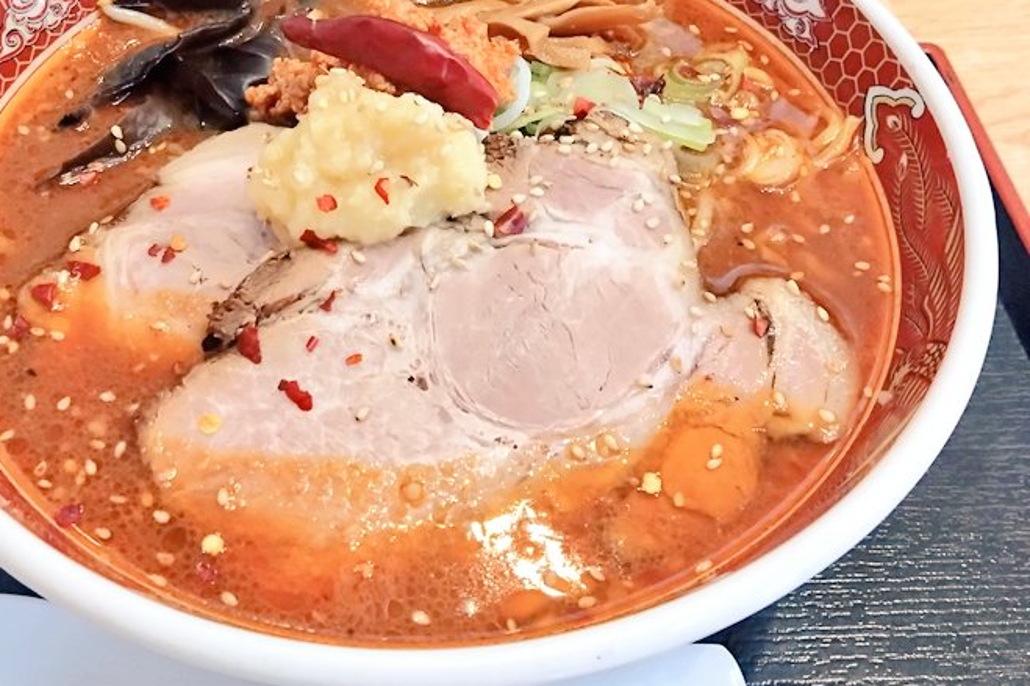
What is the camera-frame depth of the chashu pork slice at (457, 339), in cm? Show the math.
Opposite edges: (141, 450), (693, 247)
Real size parallel to the image plane ≈ 14.8 cm
Size in pixels = sqrt((693 - 141)^2 + (450 - 247)^2) = 588 px
Focal length ≈ 1350 px
Distance = focal length * real size / size in pixels = 1350 * 14.8 / 588 = 34.0 cm
